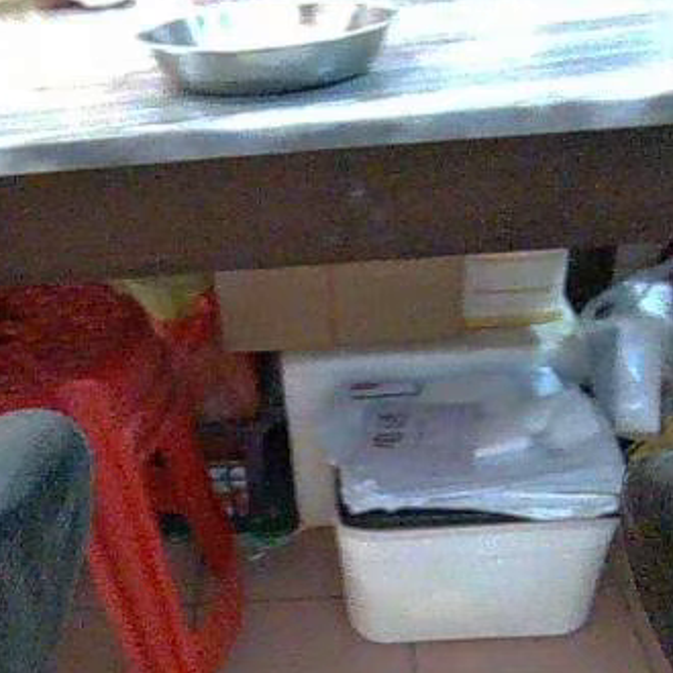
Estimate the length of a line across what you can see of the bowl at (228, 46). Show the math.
Actual span ≈ 13.1 cm
Endpoints: (147, 46), (380, 46)
Apparent span = 380 - 147 = 233 px
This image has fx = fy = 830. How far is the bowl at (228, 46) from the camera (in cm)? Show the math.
Depth = focal length × actual span / apparent span = 830 × 13.1 / 233 = 46.7 cm
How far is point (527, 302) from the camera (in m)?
1.068
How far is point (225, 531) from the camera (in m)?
1.066
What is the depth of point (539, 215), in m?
0.478
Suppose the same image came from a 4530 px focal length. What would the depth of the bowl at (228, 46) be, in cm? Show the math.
Depth = focal length × actual span / apparent span = 4530 × 13.1 / 233 = 254.7 cm
